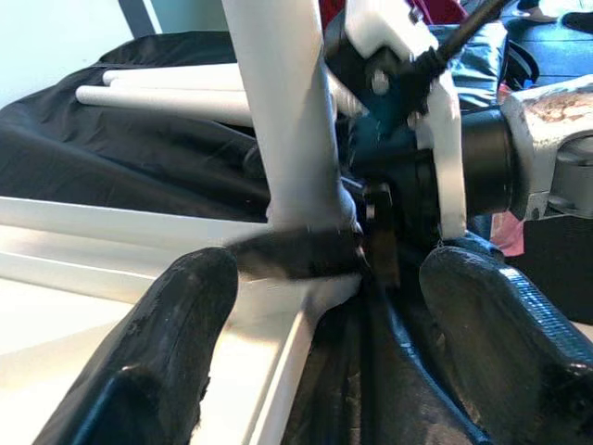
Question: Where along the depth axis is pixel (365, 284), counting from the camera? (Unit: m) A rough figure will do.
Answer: Roughly 0.21 m

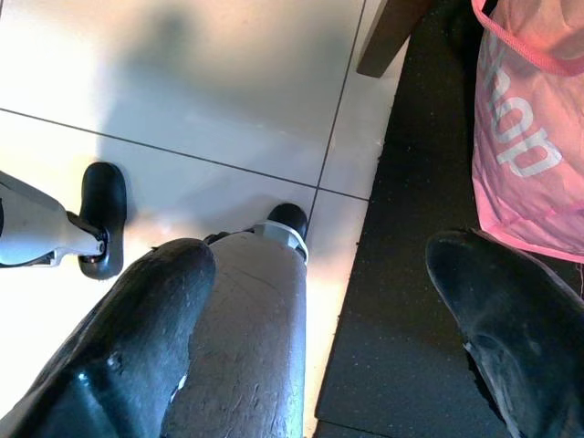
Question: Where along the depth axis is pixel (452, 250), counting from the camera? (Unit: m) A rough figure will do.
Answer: Roughly 0.09 m

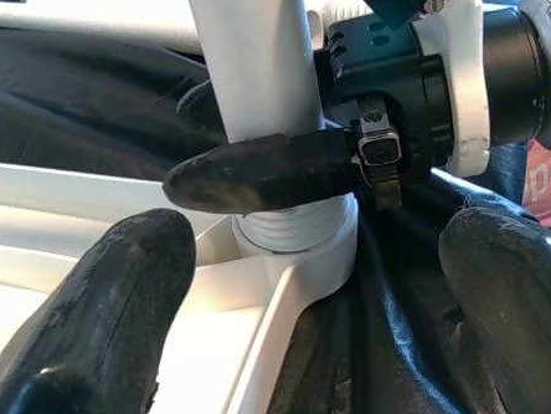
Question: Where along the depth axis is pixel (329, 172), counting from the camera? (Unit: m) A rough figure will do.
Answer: Roughly 0.17 m

